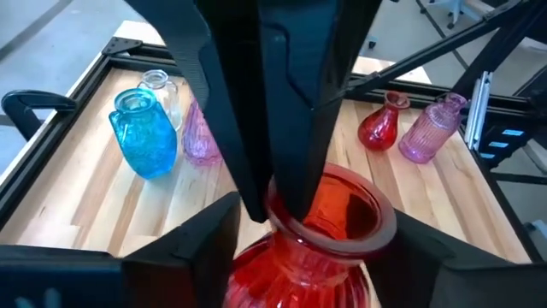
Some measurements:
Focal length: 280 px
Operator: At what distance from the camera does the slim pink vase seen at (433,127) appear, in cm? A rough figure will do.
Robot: 46
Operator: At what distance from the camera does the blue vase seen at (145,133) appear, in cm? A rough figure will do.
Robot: 34
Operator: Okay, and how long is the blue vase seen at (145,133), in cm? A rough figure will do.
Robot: 12
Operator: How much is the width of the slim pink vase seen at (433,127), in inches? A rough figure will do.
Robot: 2
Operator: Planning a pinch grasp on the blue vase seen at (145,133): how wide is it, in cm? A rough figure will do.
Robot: 7
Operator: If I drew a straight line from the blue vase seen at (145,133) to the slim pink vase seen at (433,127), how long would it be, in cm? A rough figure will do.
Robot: 44
